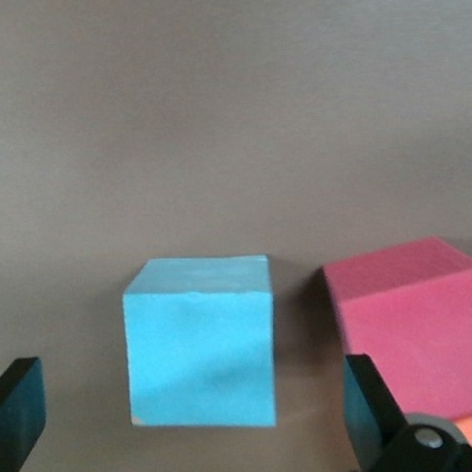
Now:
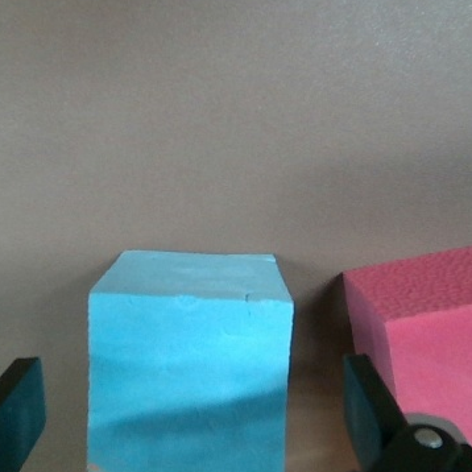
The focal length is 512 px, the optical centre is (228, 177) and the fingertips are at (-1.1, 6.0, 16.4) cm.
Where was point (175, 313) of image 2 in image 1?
[185, 305]
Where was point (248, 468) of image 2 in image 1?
[247, 415]
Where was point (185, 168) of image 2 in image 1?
[193, 192]
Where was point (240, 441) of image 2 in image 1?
[240, 396]
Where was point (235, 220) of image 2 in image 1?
[234, 230]
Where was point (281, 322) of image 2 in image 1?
[263, 307]
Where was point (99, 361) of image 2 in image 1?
[134, 344]
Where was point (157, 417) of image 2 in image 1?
[178, 382]
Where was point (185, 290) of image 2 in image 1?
[192, 288]
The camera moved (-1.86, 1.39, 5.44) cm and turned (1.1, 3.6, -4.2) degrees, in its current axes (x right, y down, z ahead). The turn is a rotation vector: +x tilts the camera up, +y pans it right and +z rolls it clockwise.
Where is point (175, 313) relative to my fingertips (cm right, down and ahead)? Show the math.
Match in image 1: (185, 305)
Lens distortion: small
Without the rotation = (185, 305) rotated by (-1.1, -3.6, 4.2) degrees = (142, 312)
Shift in x = 142 - 175 = -33 px
Pixels from centre = 142 - 228 = -86 px
Depth = (focal length × move right - pixels from centre × move ahead) / shift = (512 × (-1.86) - (-86) × 5.44) / (-33) = (-952.32 - (-467.84)) / (-33) = -484.48 / (-33) = 14.7 cm
Right of the camera = (x - centre x) × depth / focal length = (175 - 228) × 14.7 / 512 = -1.5 cm
Down from the camera = (y - centre y) × depth / focal length = (313 - 177) × 14.7 / 512 = 3.9 cm
Offset = (right, down, depth) - fingertips = (-1.5, 3.9, 14.7) - (-1.1, 6.0, 16.4) = (-0.4, -2.1, -1.7) cm
Is that point where the fingertips would close? no
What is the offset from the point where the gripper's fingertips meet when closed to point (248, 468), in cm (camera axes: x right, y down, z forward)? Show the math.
Match in image 1: (247, 415)
Lens distortion: small
Without the rotation = (247, 415) rotated by (-1.1, -3.6, 4.2) degrees = (197, 427)
Shift in x = 197 - 248 = -51 px
Pixels from centre = 197 - 228 = -31 px
Depth = (focal length × move right - pixels from centre × move ahead) / shift = (512 × (-1.86) - (-31) × 5.44) / (-51) = (-952.32 - (-168.64)) / (-51) = -783.68 / (-51) = 15.4 cm
Right of the camera = (x - centre x) × depth / focal length = (248 - 228) × 15.4 / 512 = 0.6 cm
Down from the camera = (y - centre y) × depth / focal length = (468 - 177) × 15.4 / 512 = 8.8 cm
Offset = (right, down, depth) - fingertips = (0.6, 8.8, 15.4) - (-1.1, 6.0, 16.4) = (1.7, 2.8, -1.0) cm
Is that point where the fingertips would close? no
